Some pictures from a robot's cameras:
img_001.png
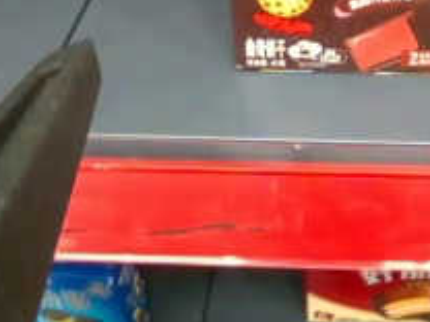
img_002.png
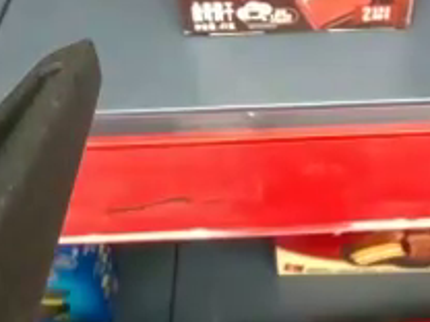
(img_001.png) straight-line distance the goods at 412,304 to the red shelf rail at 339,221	40.1 cm
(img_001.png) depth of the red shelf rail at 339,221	25.4 cm
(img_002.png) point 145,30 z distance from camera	28.4 cm
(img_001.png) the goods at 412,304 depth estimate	61.6 cm
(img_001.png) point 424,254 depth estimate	25.8 cm
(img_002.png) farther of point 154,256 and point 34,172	Point 154,256
